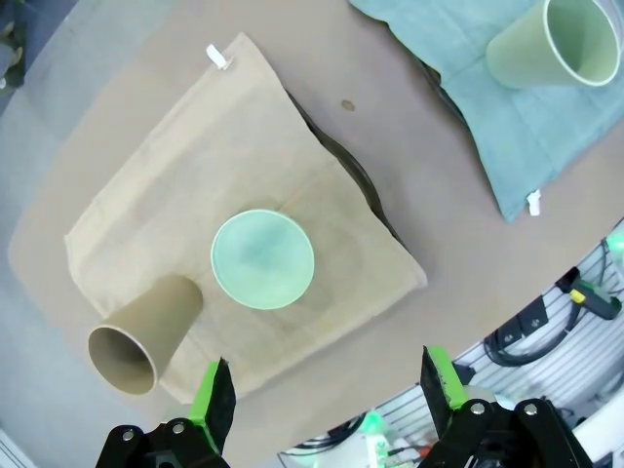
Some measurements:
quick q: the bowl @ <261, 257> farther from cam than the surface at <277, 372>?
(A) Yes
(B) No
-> B
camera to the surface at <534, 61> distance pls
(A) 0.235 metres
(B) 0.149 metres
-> A
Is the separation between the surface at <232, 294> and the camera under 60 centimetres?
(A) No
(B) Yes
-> B
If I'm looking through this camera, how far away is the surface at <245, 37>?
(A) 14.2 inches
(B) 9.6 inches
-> A
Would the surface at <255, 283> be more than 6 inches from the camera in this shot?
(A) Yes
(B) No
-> A
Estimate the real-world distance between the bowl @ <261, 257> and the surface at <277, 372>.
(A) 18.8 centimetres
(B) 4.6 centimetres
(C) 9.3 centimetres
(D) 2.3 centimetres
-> A
